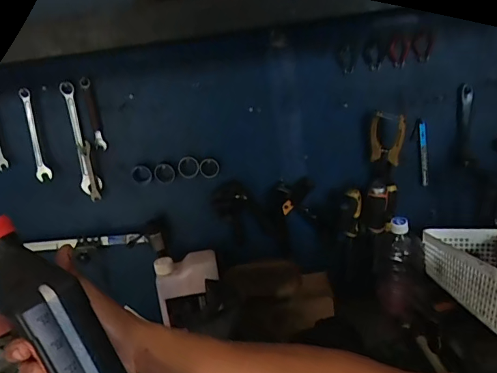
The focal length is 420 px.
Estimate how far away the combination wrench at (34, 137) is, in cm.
81.6
